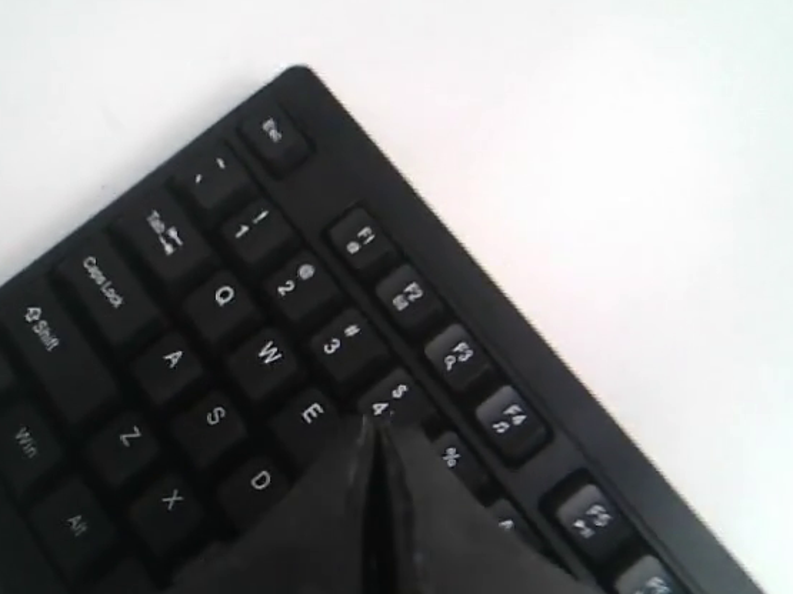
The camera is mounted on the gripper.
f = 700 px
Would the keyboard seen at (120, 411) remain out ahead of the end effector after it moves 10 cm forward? No.
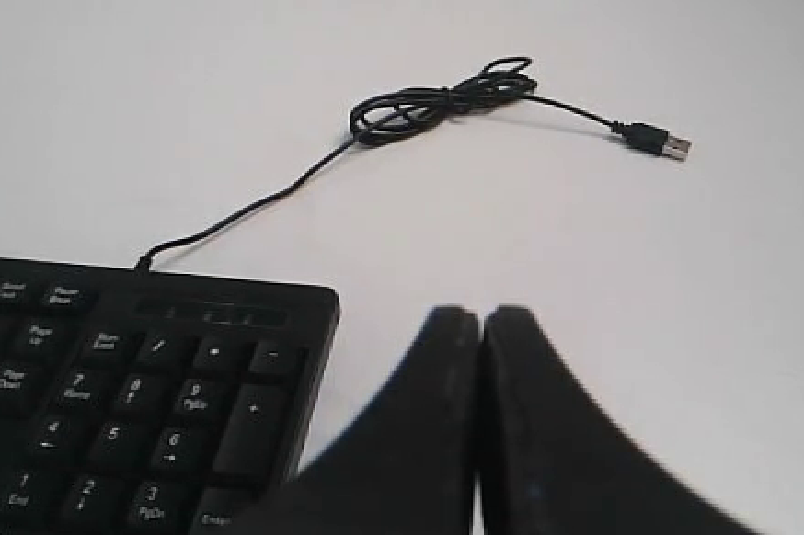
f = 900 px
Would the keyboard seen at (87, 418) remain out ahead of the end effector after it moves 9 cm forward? Yes.
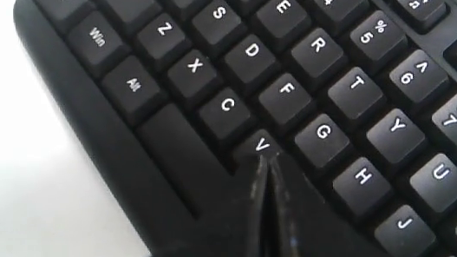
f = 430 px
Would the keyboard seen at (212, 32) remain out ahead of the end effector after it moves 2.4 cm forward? Yes.
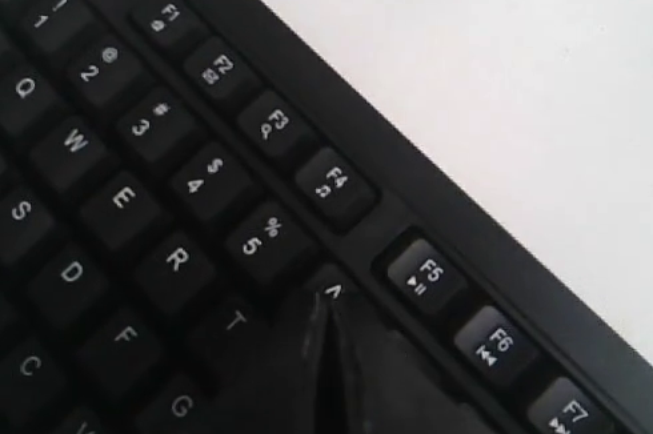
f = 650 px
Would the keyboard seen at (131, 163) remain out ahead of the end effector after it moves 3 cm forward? Yes.
